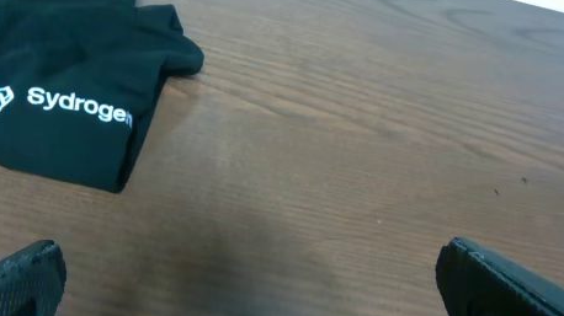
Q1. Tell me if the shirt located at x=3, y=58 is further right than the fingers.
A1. no

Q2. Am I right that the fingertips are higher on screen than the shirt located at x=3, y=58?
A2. no

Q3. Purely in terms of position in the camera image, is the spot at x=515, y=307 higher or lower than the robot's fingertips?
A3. lower

